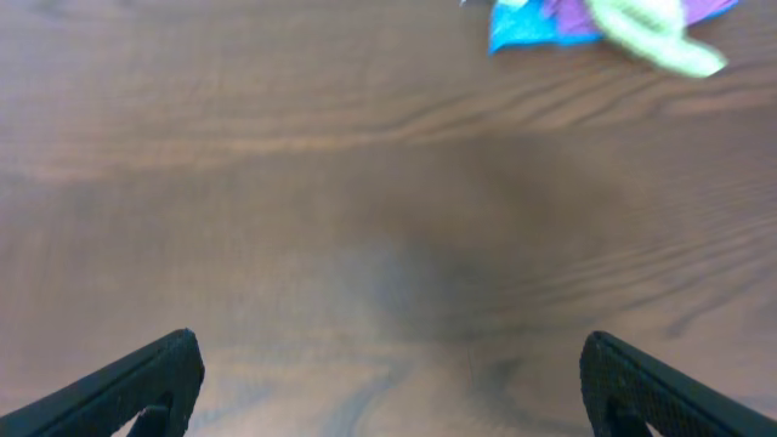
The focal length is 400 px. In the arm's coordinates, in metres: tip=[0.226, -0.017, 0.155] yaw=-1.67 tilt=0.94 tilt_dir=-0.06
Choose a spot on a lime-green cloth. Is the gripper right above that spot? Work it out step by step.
Lime-green cloth: pixel (640, 23)
Where the gripper would land: (398, 406)
Error right in the image ~ 0.218 m
Error up in the image ~ 0.305 m
Image right, in the arm's axes = (cos(yaw), sin(yaw)) = (cos(-1.67), sin(-1.67)) = (-0.099, -0.995)
Image up, in the arm's axes = (-sin(yaw), cos(yaw)) = (0.995, -0.099)
Move = error right * image right + error up * image up = 0.218 * (-0.099, -0.995) + 0.305 * (0.995, -0.099) = (0.282, -0.247) m
New position = tip + move = (0.226, -0.017) + (0.282, -0.247) = (0.508, -0.264) m
Length of the move = sqrt(0.282**2 + (-0.247)**2) = 0.375 m
Lined up (within 0.02 m)? 0.375 >= 0.02, so no
